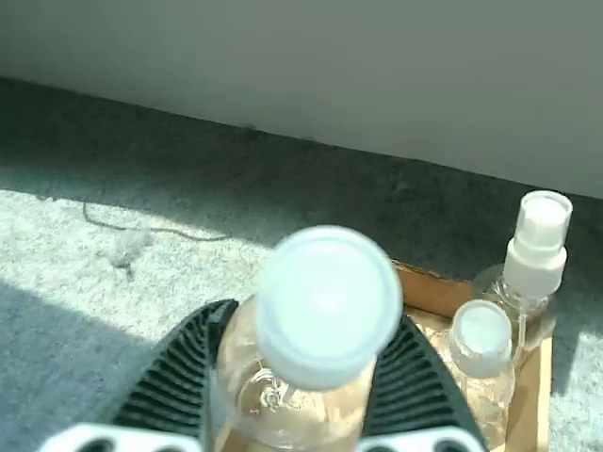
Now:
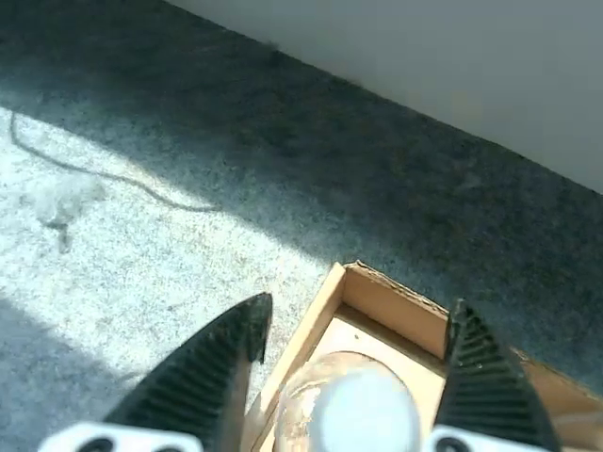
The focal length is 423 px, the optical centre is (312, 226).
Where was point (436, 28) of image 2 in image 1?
[351, 93]
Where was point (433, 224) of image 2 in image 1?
[380, 218]
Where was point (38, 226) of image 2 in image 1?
[111, 268]
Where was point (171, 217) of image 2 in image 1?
[198, 247]
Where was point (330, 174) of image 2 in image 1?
[303, 201]
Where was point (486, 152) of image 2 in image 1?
[411, 166]
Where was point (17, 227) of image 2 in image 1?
[98, 271]
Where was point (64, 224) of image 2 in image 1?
[128, 264]
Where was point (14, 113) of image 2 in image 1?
[84, 203]
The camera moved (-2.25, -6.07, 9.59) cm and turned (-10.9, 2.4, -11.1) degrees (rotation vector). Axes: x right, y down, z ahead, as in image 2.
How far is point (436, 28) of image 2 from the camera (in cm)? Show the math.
In image 1: (351, 93)
Lens distortion: small
Corrected for the turn = (351, 93) rotated by (10.9, -2.4, 11.1) degrees = (371, 9)
Parallax in x = 371 - 436 = -65 px
Pixels from centre = 371 - 312 = 59 px
Depth = (focal length * move right - pixels from centre * move ahead) / parallax = (423 * (-2.25) - 59 * 9.59) / (-65) = (-951.75 - 565.81) / (-65) = -1517.56 / (-65) = 23.3 cm
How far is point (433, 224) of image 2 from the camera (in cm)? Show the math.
In image 1: (380, 218)
Lens distortion: small
Corrected for the turn = (380, 218) rotated by (10.9, -2.4, 11.1) degrees = (371, 149)
Parallax in y = 149 - 224 = -75 px
Pixels from centre = 149 - 226 = -77 px
Depth = (focal length * move down - pixels from centre * move ahead) / parallax = (423 * (-6.07) - (-77) * 9.59) / (-75) = (-2567.61 - (-738.43)) / (-75) = -1829.18 / (-75) = 24.4 cm
